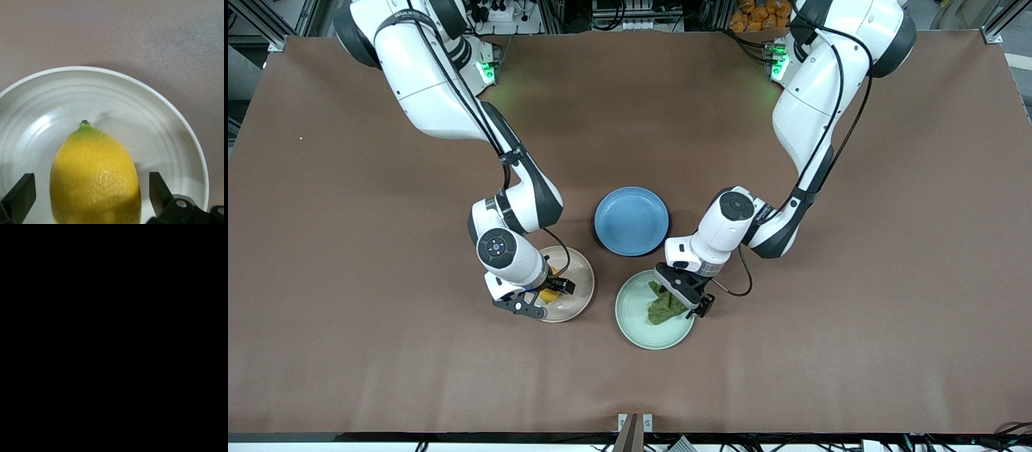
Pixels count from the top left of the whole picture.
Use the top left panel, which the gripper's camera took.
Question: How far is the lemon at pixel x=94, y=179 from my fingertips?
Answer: 5.1 cm in a straight line.

